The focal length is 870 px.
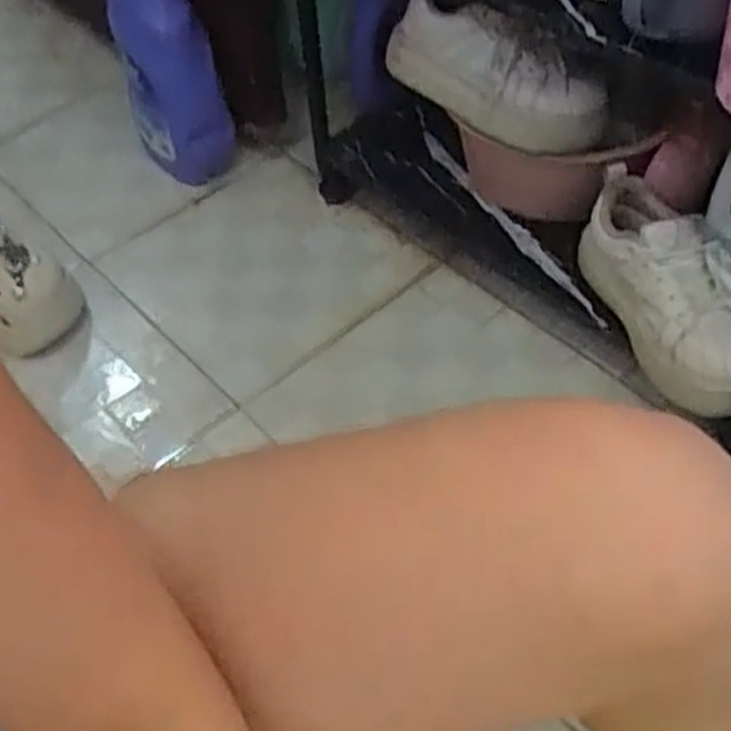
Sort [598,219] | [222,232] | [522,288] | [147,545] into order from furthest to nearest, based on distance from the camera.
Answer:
1. [222,232]
2. [522,288]
3. [598,219]
4. [147,545]

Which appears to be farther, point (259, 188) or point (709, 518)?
point (259, 188)

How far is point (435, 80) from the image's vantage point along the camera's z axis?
0.87m

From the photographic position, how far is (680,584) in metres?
0.28

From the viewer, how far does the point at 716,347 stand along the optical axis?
740mm

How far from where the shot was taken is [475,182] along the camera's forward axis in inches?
38.10

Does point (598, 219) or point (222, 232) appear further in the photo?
point (222, 232)

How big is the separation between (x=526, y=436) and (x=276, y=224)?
78.3 centimetres

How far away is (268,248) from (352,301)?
124 mm

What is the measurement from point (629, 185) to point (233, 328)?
17.05 inches

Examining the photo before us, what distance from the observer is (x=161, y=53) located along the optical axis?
98.0 centimetres

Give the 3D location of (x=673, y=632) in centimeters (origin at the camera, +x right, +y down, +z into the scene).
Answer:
(10.2, 8.8, 29.0)

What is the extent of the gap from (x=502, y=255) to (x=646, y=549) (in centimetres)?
71.1

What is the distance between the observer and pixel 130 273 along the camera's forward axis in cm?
102.5

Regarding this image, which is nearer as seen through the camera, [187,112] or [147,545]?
[147,545]

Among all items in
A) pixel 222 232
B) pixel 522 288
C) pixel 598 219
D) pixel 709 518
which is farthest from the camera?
pixel 222 232

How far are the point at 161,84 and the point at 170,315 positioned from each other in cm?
27.7

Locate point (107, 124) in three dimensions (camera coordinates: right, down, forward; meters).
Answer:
(-0.348, -0.325, 1.155)

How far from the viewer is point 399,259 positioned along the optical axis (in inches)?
40.62

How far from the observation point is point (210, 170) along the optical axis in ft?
3.53

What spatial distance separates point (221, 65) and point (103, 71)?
0.33 m

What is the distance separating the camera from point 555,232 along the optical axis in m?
0.94

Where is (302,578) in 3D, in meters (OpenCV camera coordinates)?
(-0.023, 0.078, 0.322)
